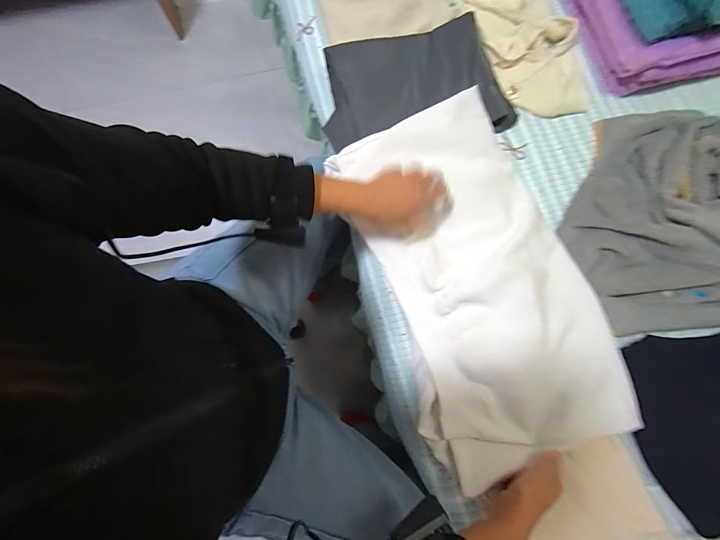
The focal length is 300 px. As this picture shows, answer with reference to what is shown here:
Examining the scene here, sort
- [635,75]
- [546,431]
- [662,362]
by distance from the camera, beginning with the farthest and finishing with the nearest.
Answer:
[635,75], [662,362], [546,431]

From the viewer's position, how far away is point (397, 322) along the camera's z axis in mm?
536

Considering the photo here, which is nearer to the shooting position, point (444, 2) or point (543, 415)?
point (543, 415)

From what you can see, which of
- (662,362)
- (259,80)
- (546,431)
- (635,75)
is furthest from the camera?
(259,80)

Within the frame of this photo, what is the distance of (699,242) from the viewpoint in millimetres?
553

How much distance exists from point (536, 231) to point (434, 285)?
208 millimetres

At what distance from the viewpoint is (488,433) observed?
470 millimetres

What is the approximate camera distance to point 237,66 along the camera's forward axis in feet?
4.058

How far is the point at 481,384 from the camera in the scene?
484 mm

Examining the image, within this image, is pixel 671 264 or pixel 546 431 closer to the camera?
pixel 546 431

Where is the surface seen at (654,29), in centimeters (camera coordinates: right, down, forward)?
(55.9, -45.6, 57.7)

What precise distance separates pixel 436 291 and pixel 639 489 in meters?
0.411

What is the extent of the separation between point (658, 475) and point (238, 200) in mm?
764

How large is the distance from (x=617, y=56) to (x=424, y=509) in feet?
2.893

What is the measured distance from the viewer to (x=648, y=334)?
551mm

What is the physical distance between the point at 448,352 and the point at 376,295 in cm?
15.7

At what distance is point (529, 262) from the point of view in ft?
1.638

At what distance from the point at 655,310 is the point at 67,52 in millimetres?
2014

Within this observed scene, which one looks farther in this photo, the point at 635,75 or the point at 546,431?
the point at 635,75

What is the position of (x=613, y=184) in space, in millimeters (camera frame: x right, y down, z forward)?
(487, -165, 585)

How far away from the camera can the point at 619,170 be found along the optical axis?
1.928ft

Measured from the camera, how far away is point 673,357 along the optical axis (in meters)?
0.521

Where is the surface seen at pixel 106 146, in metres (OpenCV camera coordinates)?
(-0.210, -0.103, 0.252)
